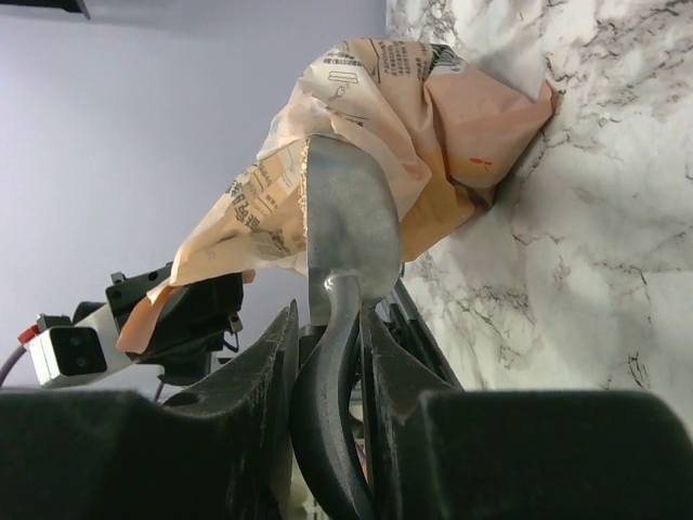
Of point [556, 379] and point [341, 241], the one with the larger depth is point [556, 379].
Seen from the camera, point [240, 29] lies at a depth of 27.2 inches.
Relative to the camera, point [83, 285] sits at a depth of 31.9 inches.
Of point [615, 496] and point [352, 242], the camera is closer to point [615, 496].
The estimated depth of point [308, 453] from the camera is 3.9 inches.
